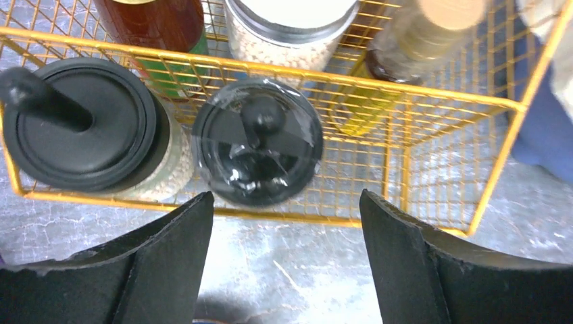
Operator: In this photo, which edge of the bottle at (156, 23) faces toward the black-lidded jar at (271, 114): right or left?
Robot: Right.
Operator: If the black-lidded jar rolls and bumps the bottle at (156, 23), does the bottle at (156, 23) get pushed right or left as the camera sees it?
Robot: Left.
Operator: In a y-up frame laid over the photo, is the y component of the offset vector from the black-lidded jar toward the bottle at (156, 23) positive or negative?
Robot: Positive.
